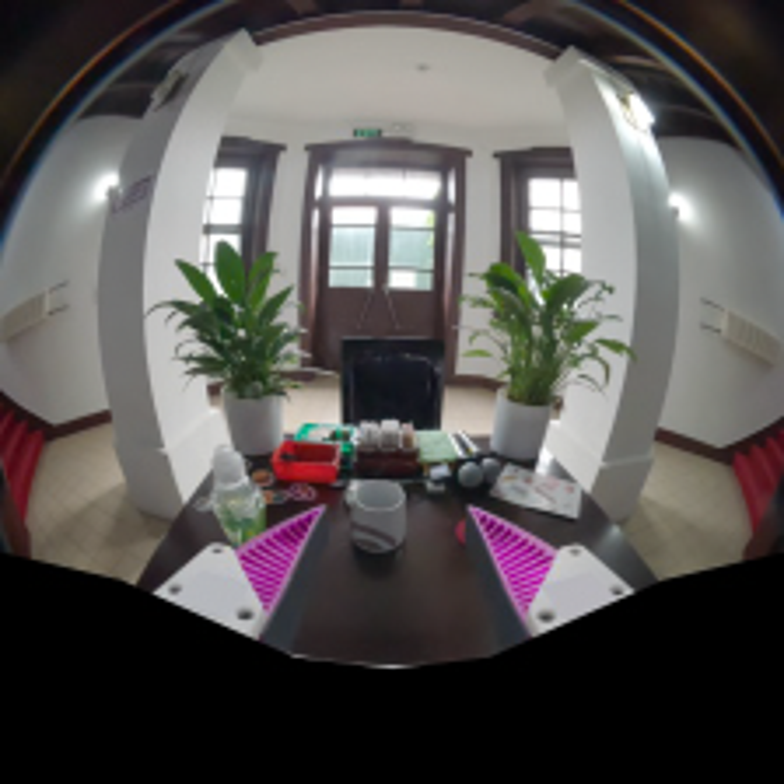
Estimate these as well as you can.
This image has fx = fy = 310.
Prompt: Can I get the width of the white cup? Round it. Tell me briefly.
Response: My estimate is 8 centimeters.

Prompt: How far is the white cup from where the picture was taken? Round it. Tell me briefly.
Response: Roughly 44 centimeters.

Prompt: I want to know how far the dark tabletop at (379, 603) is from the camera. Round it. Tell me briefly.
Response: About 35 centimeters.

